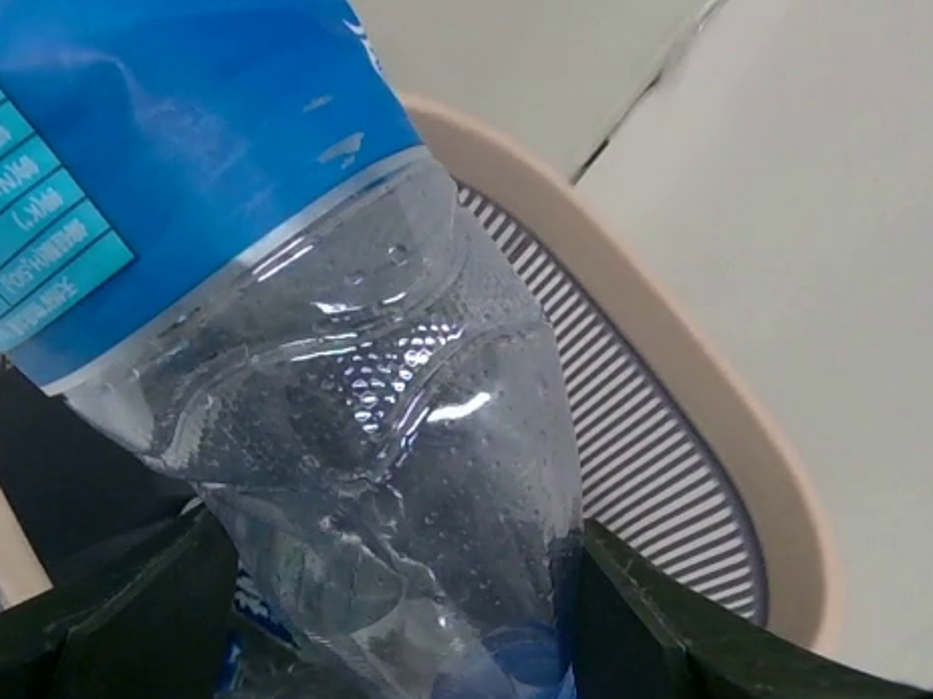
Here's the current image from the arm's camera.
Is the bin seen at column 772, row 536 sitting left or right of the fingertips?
right
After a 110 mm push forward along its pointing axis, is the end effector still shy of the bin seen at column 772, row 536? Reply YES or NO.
NO
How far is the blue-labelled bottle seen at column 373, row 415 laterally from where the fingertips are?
2 mm left
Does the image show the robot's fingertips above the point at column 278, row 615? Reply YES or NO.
YES
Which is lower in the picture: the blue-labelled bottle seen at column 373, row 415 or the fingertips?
the fingertips
